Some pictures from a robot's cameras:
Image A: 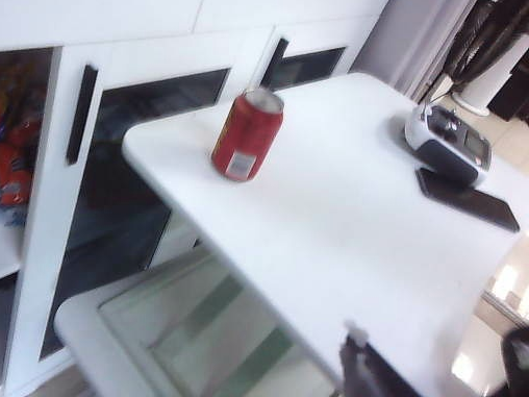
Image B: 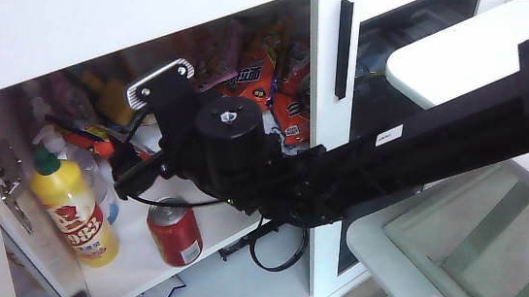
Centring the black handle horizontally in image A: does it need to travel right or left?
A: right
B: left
A
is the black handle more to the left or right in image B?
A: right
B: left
A
